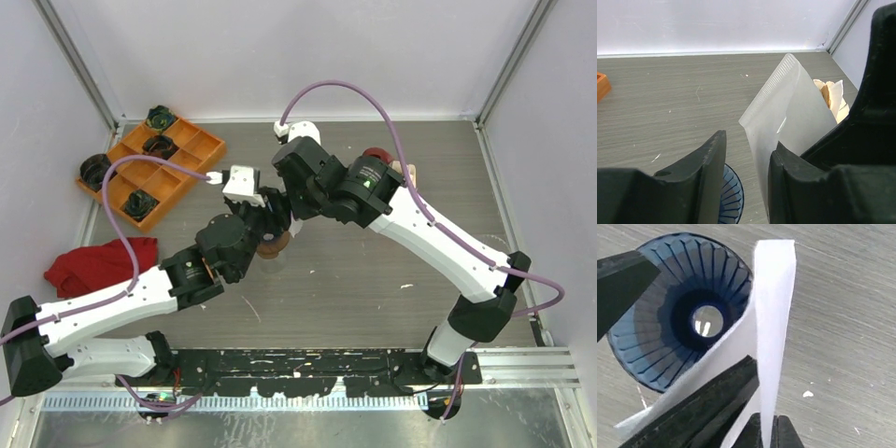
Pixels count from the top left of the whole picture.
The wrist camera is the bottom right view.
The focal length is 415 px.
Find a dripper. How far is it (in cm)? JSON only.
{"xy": [681, 311], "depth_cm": 30.1}
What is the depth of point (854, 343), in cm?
43.5
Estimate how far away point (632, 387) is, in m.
0.447
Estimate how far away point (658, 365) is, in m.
0.265
